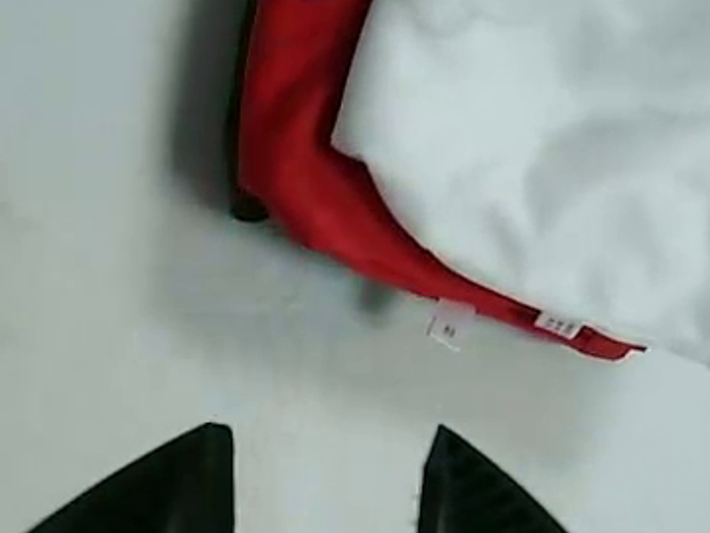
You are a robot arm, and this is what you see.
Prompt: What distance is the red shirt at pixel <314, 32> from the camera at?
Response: 0.280 metres, roughly.

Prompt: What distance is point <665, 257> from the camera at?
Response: 0.284 metres, roughly.

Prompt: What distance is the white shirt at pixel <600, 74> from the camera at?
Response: 0.290 metres, roughly.

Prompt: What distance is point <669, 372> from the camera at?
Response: 0.357 metres, roughly.

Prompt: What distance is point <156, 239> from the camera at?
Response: 0.319 metres, roughly.

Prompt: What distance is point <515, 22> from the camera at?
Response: 0.284 metres, roughly.

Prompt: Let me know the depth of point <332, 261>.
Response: Roughly 0.333 metres.

